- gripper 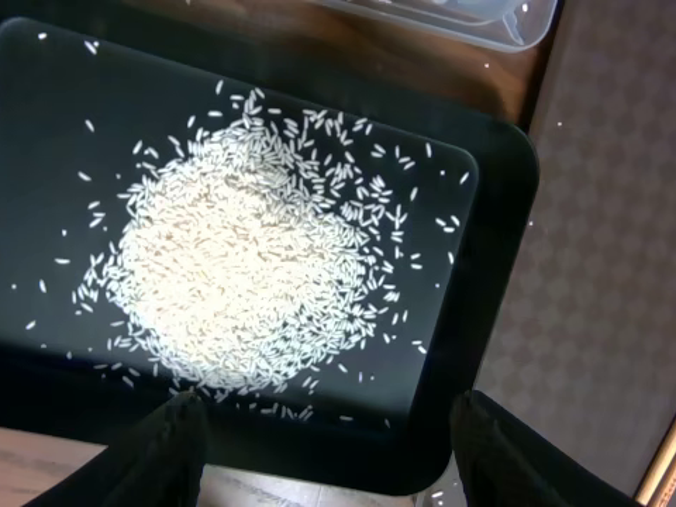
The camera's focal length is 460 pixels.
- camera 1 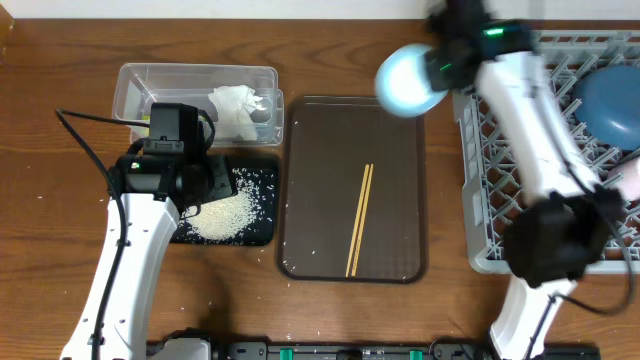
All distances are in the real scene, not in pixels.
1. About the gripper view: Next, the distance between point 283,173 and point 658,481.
Around 301 millimeters.
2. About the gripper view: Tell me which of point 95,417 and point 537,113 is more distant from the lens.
Point 537,113.
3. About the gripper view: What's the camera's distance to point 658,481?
Around 291 millimeters.
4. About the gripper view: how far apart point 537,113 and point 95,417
Around 271 millimeters.
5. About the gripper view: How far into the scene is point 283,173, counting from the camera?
Around 232 millimeters.
